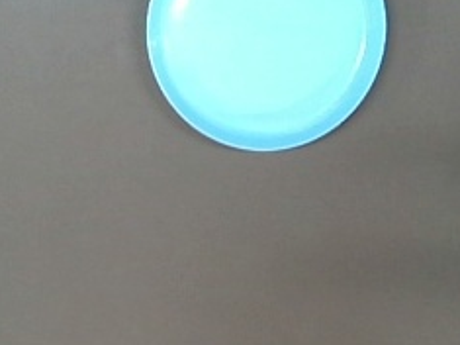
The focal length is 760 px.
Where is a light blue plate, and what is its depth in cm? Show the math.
Pixel: (267, 10)
Edges: (147, 28), (384, 28)
Apparent size = 384 - 147 = 237 px
True size ≈ 18.4 cm
Depth = focal length × true size / apparent size = 760 × 18.4 / 237 = 59.0 cm
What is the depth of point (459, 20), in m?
0.597
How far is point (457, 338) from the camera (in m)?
0.655
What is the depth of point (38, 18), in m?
0.612
